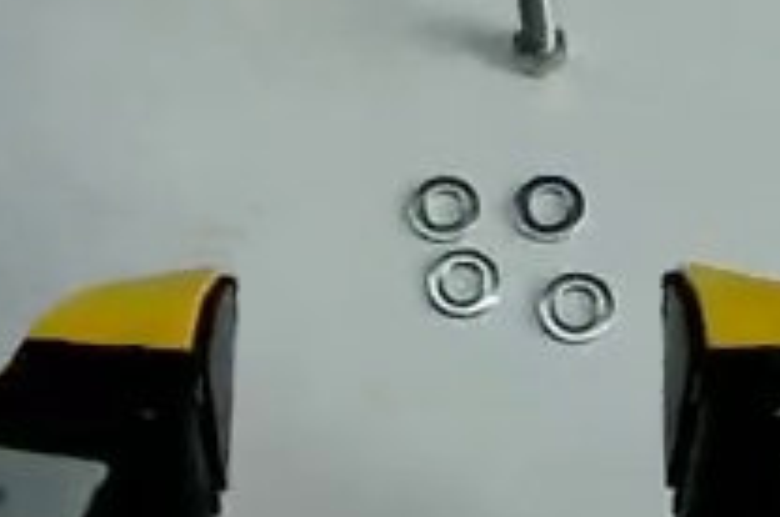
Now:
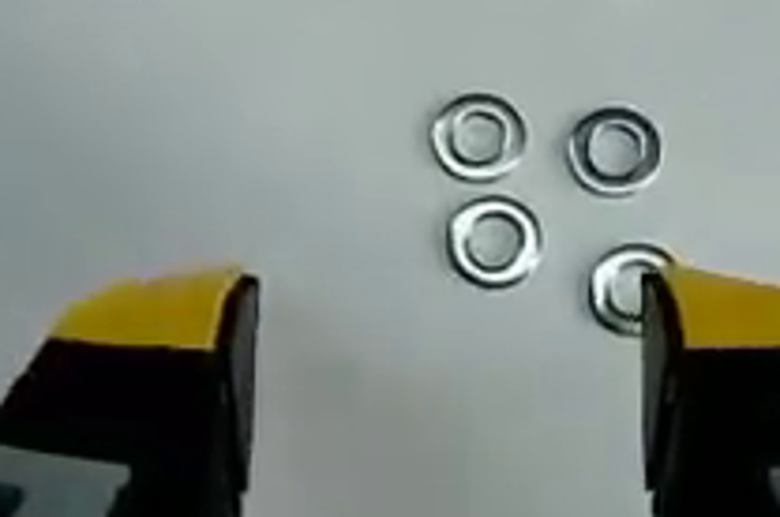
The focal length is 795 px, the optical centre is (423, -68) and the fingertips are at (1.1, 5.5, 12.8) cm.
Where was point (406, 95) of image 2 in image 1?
[384, 184]
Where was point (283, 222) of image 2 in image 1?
[293, 287]
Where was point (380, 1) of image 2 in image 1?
[360, 118]
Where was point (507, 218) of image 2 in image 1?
[471, 266]
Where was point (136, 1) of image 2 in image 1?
[169, 137]
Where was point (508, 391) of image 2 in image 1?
[483, 392]
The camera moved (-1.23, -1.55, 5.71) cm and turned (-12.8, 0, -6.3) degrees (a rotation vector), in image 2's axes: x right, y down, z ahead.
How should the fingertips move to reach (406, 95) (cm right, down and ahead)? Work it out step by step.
Same point in image 1: (384, 184)
Lens distortion: too large to triangulate
Depth ≈ 17.1 cm
Right of the camera = (x − centre x) × depth ÷ focal length = (406 − 423) × 17.1 ÷ 795 = -0.4 cm
Down from the camera = (y − centre y) × depth ÷ focal length = (95 − (-68)) × 17.1 ÷ 795 = 3.5 cm
Offset = (right, down, depth) − fingertips = (-0.4, 3.5, 17.1) − (1.1, 5.5, 12.8) = (-1.5, -2.0, 4.3) cm
Between the fingers? no
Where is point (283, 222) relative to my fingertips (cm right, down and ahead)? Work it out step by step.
Same point in image 1: (293, 287)
Lens distortion: too large to triangulate
Depth ≈ 16.0 cm
Right of the camera ≈ -3.0 cm
Down from the camera ≈ 6.2 cm
Offset = (right, down, depth) − fingertips = (-3.0, 6.2, 16.0) − (1.1, 5.5, 12.8) = (-4.1, 0.7, 3.2) cm
Between the fingers? no
